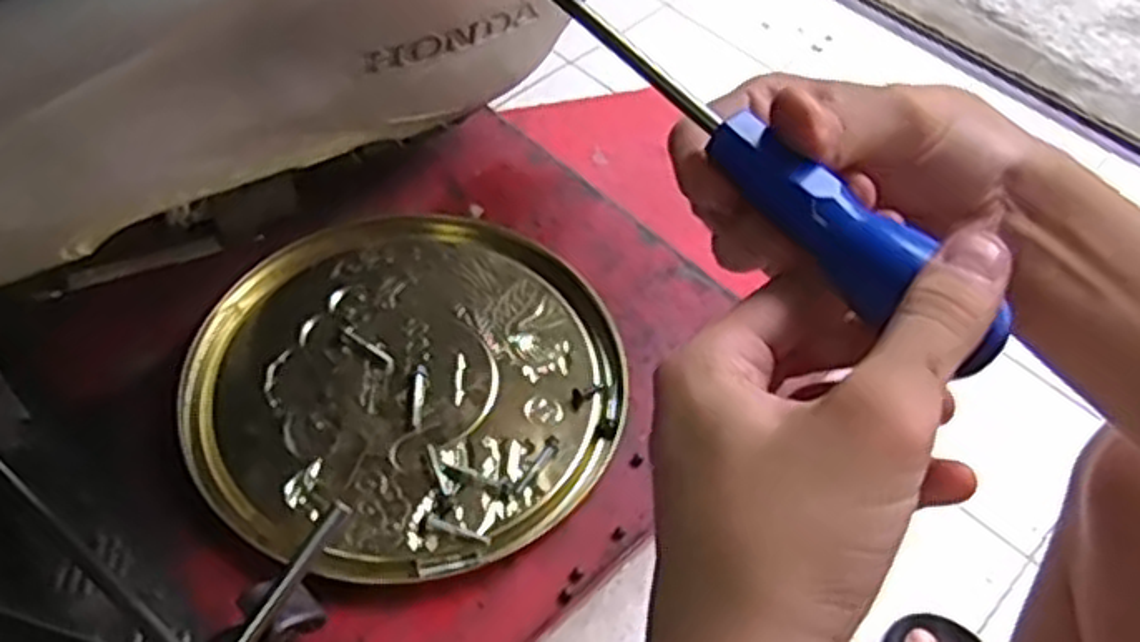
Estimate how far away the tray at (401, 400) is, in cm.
60.2
